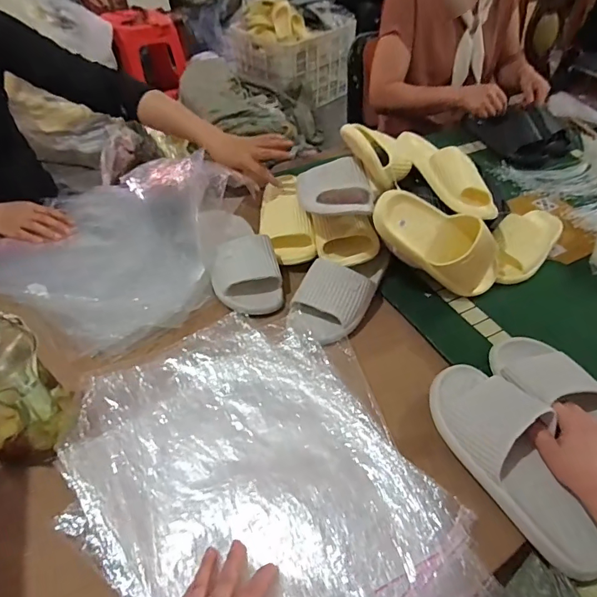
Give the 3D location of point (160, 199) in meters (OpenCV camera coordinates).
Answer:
(-0.258, -0.180, 0.882)

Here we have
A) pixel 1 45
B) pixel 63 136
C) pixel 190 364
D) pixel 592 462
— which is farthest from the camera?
pixel 63 136

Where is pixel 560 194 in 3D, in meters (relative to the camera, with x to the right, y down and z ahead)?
(0.593, -0.230, 0.958)

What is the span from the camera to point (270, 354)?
628 millimetres

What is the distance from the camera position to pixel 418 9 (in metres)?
1.167

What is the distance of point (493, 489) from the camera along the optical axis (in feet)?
1.553

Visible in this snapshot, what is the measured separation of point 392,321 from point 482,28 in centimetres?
100.5

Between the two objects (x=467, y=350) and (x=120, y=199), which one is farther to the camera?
(x=120, y=199)

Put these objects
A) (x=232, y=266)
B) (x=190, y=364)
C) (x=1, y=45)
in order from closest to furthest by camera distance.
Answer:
1. (x=190, y=364)
2. (x=232, y=266)
3. (x=1, y=45)

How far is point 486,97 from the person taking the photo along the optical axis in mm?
1132

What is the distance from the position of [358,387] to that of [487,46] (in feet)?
3.896

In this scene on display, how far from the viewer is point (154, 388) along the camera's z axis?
1.915 ft

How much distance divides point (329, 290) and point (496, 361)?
272 mm

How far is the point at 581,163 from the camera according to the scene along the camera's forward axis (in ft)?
3.521

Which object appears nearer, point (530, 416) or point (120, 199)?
point (530, 416)

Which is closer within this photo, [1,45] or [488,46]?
[1,45]

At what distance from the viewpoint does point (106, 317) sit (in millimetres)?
706

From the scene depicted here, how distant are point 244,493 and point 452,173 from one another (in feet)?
1.898

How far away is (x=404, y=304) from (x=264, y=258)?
0.249 m

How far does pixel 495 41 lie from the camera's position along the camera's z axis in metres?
1.306

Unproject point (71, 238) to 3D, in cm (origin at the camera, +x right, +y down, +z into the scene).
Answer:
(-41.6, -10.4, 86.7)

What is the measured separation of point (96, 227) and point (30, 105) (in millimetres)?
1709

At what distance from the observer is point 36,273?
799mm
